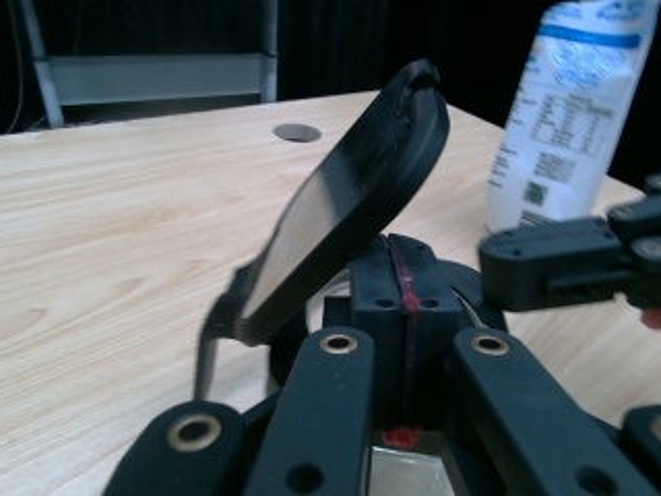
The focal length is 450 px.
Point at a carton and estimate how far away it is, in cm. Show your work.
Position in the image: (571, 114)
Endpoints: (516, 100), (620, 134)
Apparent size = √((620 − 516)² + (134 − 100)²) = 109 px
True size ≈ 6.4 cm
Distance from the camera = focal length × true size ÷ apparent size = 450 × 6.4 ÷ 109 = 26.4 cm
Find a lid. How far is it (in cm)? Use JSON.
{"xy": [350, 211], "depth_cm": 8.2}
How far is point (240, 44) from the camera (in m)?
1.638
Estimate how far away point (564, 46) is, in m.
0.262
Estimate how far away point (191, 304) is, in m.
0.249
